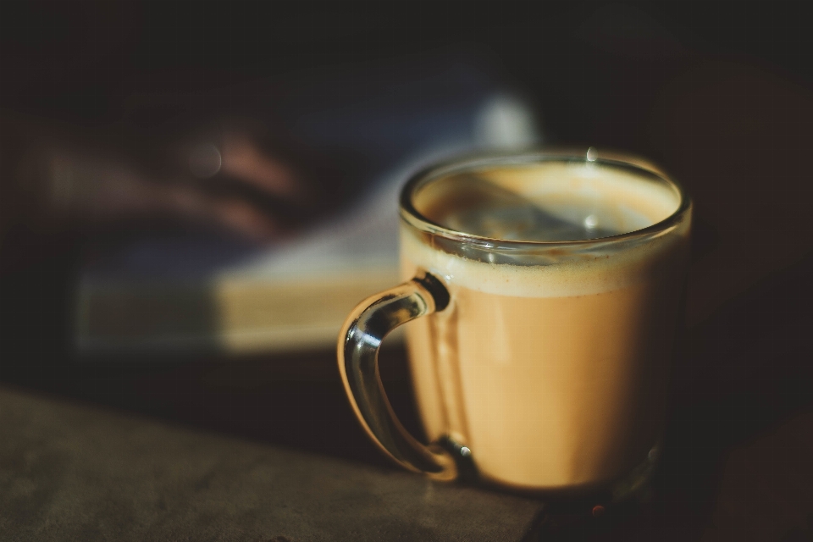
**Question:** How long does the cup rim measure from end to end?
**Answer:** around 3.3 inches

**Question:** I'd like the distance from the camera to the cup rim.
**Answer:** The camera is 11.3 inches from the cup rim.

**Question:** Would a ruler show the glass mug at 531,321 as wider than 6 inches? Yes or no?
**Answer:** no

